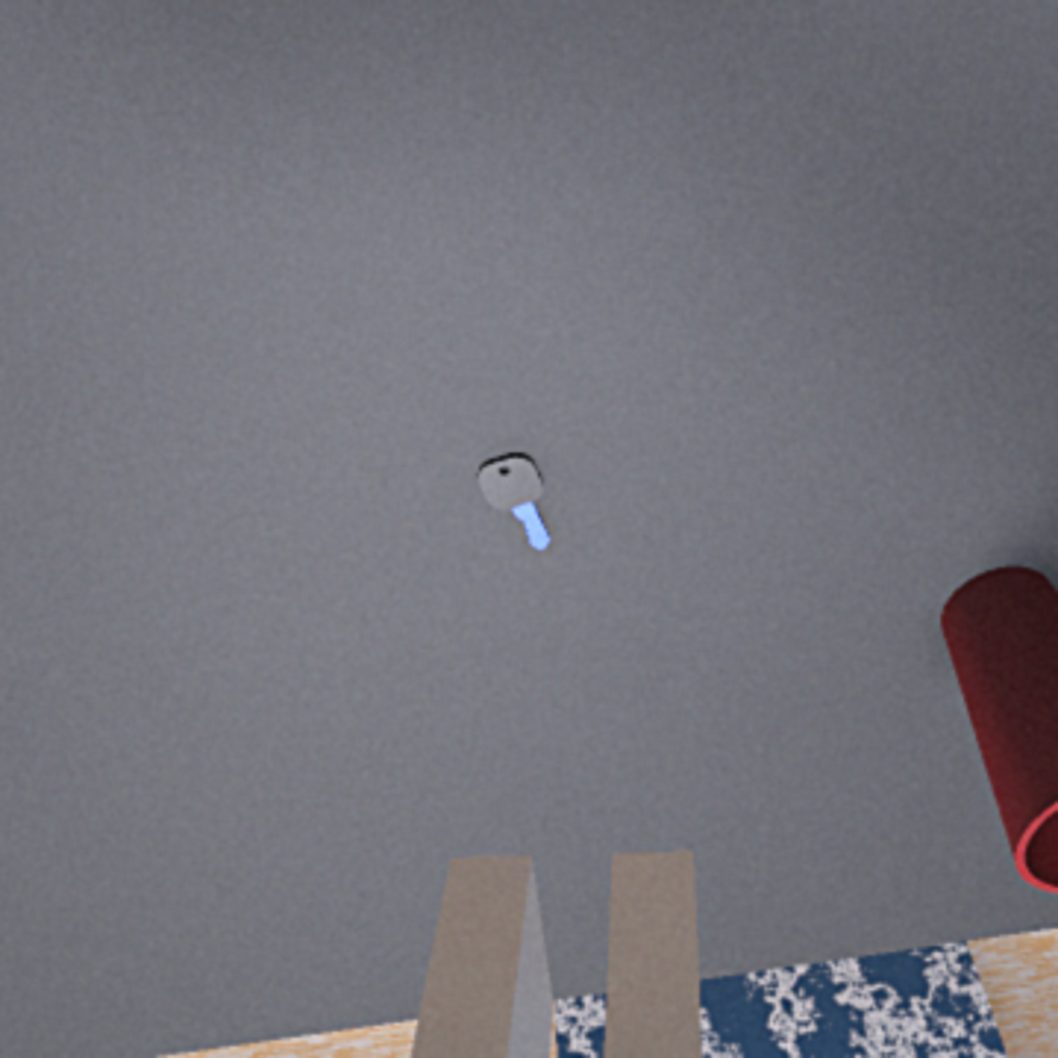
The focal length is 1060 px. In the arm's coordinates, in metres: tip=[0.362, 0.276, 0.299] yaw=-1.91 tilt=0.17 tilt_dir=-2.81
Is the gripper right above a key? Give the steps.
Key: pixel (515, 492)
Spot straight below the gripper: (530, 96)
Error right in the picture ≈ -0.020 m
Error up in the picture ≈ -0.133 m
Picture right, in the arm's axes = (cos(yaw), sin(yaw)) = (cos(-1.91), sin(-1.91)) = (-0.333, -0.943)
Picture up, in the arm's axes = (-sin(yaw), cos(yaw)) = (0.943, -0.333)
Move = error right × picture right + error up × picture up = -0.020 × (-0.333, -0.943) + (-0.133) × (0.943, -0.333) = (-0.119, 0.063) m
Goal = tip + move = (0.362, 0.276) + (-0.119, 0.063) = (0.243, 0.339) m
Distance to move = √((-0.119)² + 0.063²) = 0.135 m
Lined up (within 0.02 m)? 0.135 ≥ 0.02, so no
